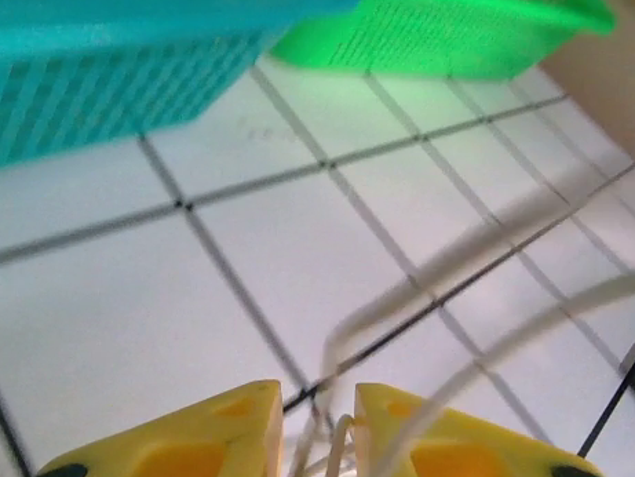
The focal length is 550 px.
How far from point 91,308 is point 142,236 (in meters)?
0.040

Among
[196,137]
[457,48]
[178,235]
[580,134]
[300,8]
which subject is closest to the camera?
[300,8]

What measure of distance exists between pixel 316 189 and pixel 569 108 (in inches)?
15.53

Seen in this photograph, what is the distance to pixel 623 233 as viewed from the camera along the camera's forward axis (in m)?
0.451

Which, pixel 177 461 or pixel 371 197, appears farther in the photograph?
pixel 371 197

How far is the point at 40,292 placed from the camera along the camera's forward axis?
0.195 metres

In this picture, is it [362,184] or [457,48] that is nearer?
[362,184]

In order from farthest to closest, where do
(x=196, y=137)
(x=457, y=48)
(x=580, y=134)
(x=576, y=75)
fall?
(x=576, y=75)
(x=580, y=134)
(x=457, y=48)
(x=196, y=137)

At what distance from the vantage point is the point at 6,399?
6.73 inches

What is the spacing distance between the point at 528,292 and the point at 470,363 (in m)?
0.084

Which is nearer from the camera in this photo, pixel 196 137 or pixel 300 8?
pixel 300 8

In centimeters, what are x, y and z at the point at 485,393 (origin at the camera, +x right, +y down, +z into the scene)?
(8.3, 7.6, 27.2)

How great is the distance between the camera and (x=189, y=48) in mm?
197

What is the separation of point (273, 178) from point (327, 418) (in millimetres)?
126

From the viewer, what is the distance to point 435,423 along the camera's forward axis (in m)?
0.077

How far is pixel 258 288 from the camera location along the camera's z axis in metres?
0.243

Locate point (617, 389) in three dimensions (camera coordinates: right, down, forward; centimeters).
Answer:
(17.7, 8.8, 32.5)

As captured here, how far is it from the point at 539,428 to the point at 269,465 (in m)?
0.245

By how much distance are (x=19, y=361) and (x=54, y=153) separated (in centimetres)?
8.7

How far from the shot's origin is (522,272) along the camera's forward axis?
13.72 inches

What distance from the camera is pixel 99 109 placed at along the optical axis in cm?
20.4

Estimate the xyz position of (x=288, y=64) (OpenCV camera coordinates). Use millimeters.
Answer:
(-19, -115, 353)

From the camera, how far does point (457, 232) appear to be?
0.340 m
